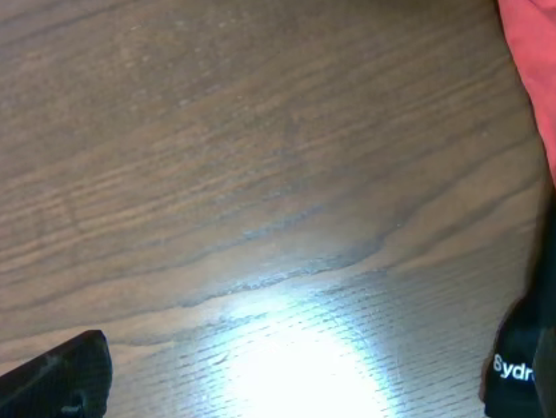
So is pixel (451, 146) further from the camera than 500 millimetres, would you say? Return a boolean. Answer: false
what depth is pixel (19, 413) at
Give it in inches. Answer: Around 2.9 inches.
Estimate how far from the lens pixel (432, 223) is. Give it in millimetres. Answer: Its depth is about 243 millimetres.
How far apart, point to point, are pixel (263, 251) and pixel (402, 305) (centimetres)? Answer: About 8.9 centimetres apart.
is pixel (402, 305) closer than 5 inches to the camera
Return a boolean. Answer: false
